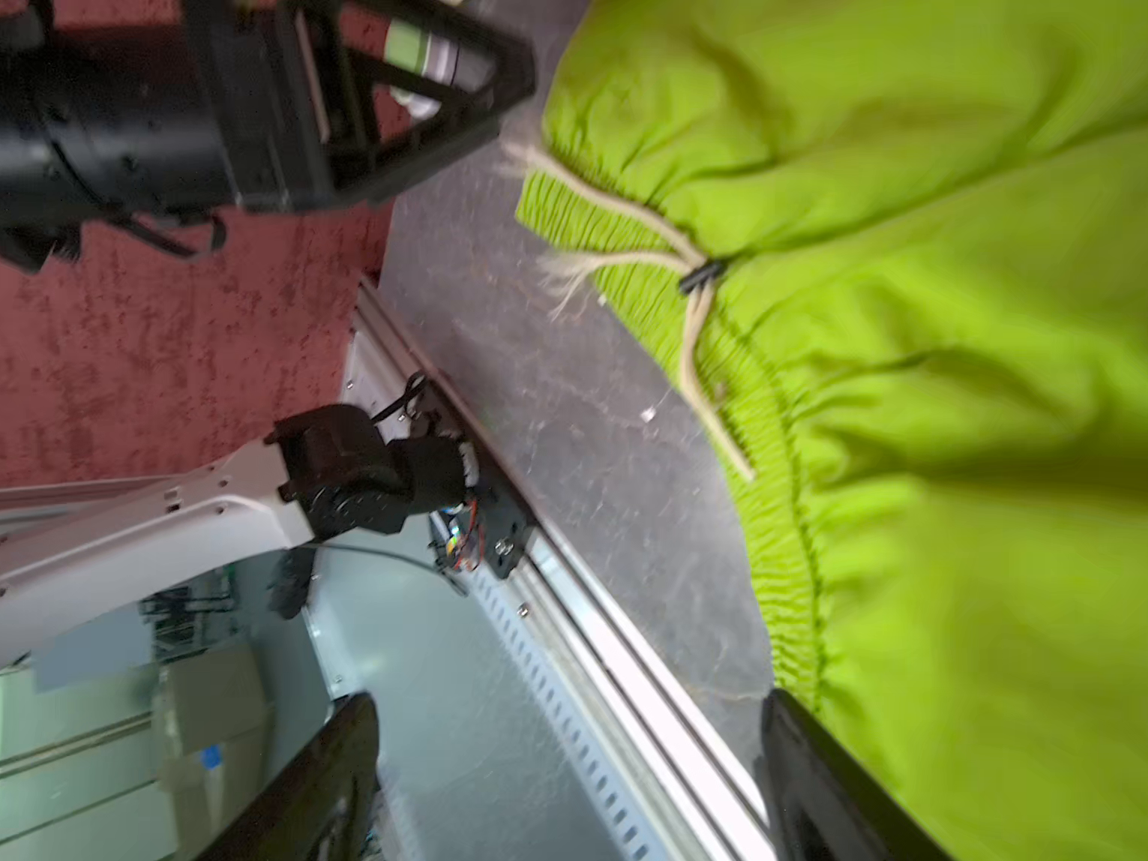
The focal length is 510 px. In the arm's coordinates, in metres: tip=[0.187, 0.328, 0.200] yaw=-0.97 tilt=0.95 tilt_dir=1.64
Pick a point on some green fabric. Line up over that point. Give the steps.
Green fabric: pixel (987, 189)
Spot straight below the gripper: (867, 564)
Offset right in the picture ≈ 0.032 m
Offset up in the picture ≈ 0.125 m
Picture right, in the arm's axes = (cos(yaw), sin(yaw)) = (cos(-0.97), sin(-0.97)) = (0.565, -0.825)
Picture up, in the arm's axes = (-sin(yaw), cos(yaw)) = (0.825, 0.565)
Move = offset right * picture right + offset up * picture up = 0.032 * (0.565, -0.825) + 0.125 * (0.825, 0.565) = (0.121, 0.044) m
Goal = tip + move = (0.187, 0.328) + (0.121, 0.044) = (0.308, 0.372) m
Length of the move = sqrt(0.121^2 + 0.044^2) = 0.129 m
Lined up to begin with (within 0.02 m)? 0.129 >= 0.02, so no
